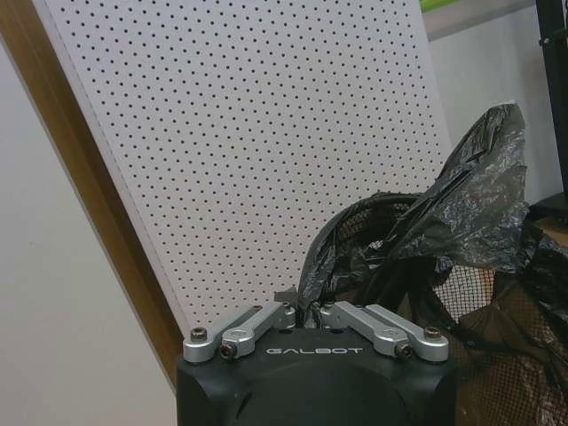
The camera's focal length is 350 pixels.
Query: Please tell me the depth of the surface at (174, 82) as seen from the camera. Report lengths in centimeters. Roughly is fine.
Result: Somewhere near 51 cm.
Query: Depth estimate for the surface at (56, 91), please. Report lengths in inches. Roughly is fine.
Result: It's roughly 23 in from the lens.
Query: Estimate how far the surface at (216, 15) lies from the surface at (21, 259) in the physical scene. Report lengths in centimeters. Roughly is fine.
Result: It comes to 49 cm.
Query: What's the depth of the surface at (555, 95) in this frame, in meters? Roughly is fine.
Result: 1.02 m from the camera.
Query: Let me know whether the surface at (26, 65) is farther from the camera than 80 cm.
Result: nope
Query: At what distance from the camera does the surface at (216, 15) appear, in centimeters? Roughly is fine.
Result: Estimated at 50 cm.
